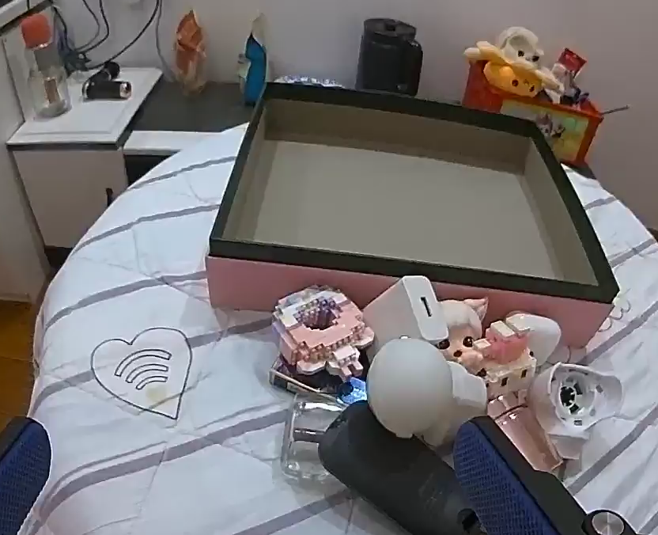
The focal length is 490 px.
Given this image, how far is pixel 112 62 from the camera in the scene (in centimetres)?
115.4

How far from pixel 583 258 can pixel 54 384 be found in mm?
392

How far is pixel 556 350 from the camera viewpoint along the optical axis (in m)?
0.332

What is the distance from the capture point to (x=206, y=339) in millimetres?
304

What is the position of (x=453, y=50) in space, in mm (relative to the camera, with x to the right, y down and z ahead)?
(357, -585, 1213)

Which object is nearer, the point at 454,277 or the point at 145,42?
the point at 454,277

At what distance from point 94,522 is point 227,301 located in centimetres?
16.7

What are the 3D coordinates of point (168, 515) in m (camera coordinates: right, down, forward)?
(-0.080, 0.130, 0.221)

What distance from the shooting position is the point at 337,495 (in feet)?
0.795

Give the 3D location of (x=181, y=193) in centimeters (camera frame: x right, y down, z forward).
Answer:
(-12.7, -6.5, 40.6)

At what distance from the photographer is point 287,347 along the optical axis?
0.904 feet

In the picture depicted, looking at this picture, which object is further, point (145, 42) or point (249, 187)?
point (145, 42)

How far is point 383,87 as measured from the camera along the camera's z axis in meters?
1.151

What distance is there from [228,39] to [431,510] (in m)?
1.254

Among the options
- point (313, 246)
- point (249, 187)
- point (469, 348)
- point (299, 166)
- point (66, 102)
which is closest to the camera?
point (469, 348)

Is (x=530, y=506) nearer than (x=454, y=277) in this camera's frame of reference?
Yes

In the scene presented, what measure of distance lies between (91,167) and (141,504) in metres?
0.980

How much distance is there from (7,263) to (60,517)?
1063 millimetres

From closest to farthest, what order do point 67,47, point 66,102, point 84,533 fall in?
point 84,533 → point 66,102 → point 67,47

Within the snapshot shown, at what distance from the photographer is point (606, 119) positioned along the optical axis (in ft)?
4.341

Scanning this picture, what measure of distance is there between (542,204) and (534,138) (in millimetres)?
77

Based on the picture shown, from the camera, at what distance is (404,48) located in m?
1.062

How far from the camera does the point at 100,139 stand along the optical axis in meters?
0.967
